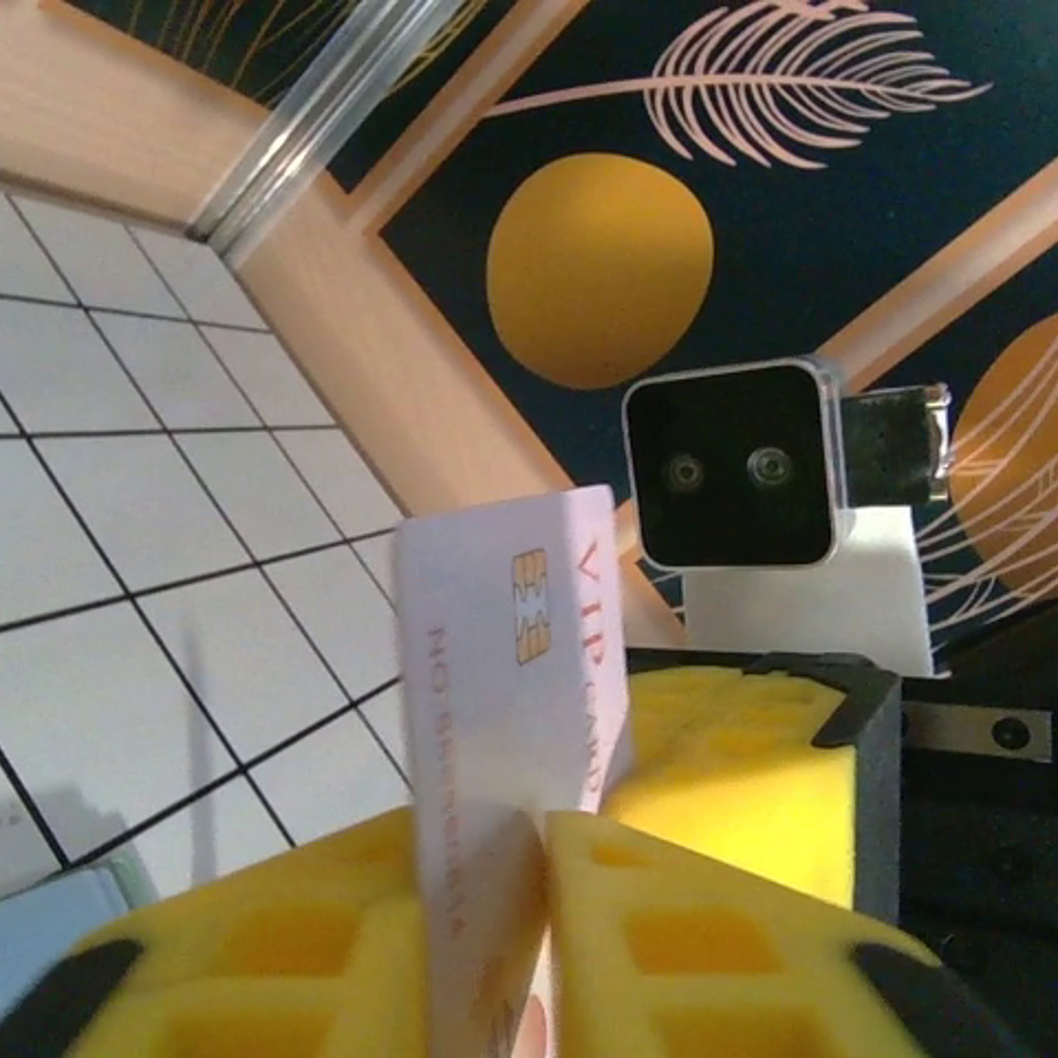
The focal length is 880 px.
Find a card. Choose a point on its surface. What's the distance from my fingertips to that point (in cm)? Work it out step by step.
Where the fingertips would meet: pixel (489, 851), depth ≈ 9.4 cm
Card: pixel (508, 662), depth ≈ 8.4 cm
Ahead = object depth - fingertip depth = 8.4 - 9.4 = -1.0 cm
Right of the fingertips ≈ 0.2 cm
Down from the fingertips ≈ -2.2 cm
Total distance = sqrt(ahead^2 + right^2 + down^2) = sqrt((-1.0)^2 + 0.2^2 + (-2.2)^2) = 2.4 cm
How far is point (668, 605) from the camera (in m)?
0.68
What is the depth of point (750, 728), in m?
0.13
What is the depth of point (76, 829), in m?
0.33
